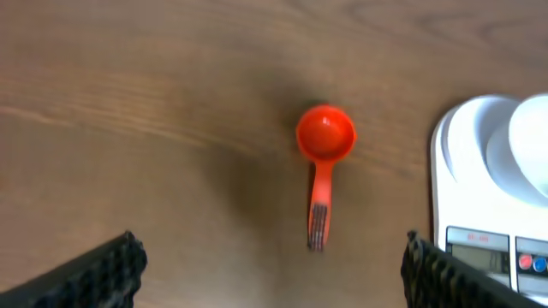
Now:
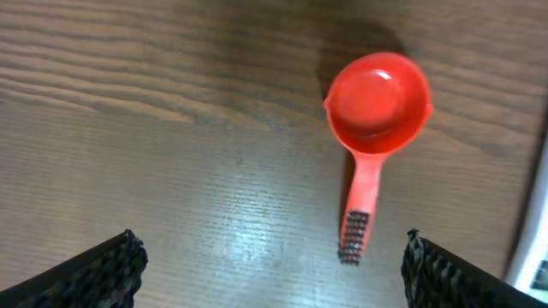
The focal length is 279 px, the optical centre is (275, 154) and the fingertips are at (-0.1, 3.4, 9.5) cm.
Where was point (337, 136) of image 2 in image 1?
[303, 150]
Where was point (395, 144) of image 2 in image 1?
[338, 156]
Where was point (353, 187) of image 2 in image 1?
[315, 186]
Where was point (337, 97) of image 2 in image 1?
[303, 128]
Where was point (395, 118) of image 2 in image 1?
[336, 143]
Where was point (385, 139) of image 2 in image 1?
[332, 153]
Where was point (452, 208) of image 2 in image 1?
[383, 209]
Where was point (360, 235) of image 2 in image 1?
[322, 225]
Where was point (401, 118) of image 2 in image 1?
[340, 143]
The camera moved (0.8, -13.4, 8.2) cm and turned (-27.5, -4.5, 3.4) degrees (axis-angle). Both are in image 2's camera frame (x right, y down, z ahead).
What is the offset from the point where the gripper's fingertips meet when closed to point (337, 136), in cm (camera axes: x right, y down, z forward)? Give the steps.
In image 1: (303, 150)
Lens distortion: small
With the camera's turn undone = (303, 150) rotated by (27.5, 4.5, -3.4) degrees = (326, 0)
Parallax in y = 0 − 136 = -136 px
Pixels from centre = 0 − 154 = -154 px
Depth = (focal length × move down − pixels from centre × move ahead) / parallax = (279 × (-13.4) − (-154) × 8.2) / (-136) = (-3738.6 − (-1262.8)) / (-136) = -2475.8 / (-136) = 18.2 cm
Right of the camera = (x − centre x) × depth / focal length = (337 − 275) × 18.2 / 279 = 4.0 cm
Down from the camera = (y − centre y) × depth / focal length = (136 − 154) × 18.2 / 279 = -1.2 cm
From the fingertips = (right, down, depth) − fingertips = (4.0, -1.2, 18.2) − (-0.1, 3.4, 9.5) = (4.1, -4.6, 8.7) cm
Would closing now pinch that exact spot? no
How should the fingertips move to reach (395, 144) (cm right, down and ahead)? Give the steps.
In image 1: (338, 156)
Lens distortion: small
With the camera's turn undone = (338, 156) rotated by (27.5, 4.5, -3.4) degrees = (367, 4)
Parallax in y = 4 − 144 = -140 px
Pixels from centre = 4 − 154 = -150 px
Depth = (focal length × move down − pixels from centre × move ahead) / parallax = (279 × (-13.4) − (-150) × 8.2) / (-140) = (-3738.6 − (-1230)) / (-140) = -2508.6 / (-140) = 17.9 cm
Right of the camera = (x − centre x) × depth / focal length = (395 − 275) × 17.9 / 279 = 7.7 cm
Down from the camera = (y − centre y) × depth / focal length = (144 − 154) × 17.9 / 279 = -0.6 cm
From the fingertips = (right, down, depth) − fingertips = (7.7, -0.6, 17.9) − (-0.1, 3.4, 9.5) = (7.8, -4.0, 8.4) cm
Would closing now pinch that exact spot? no
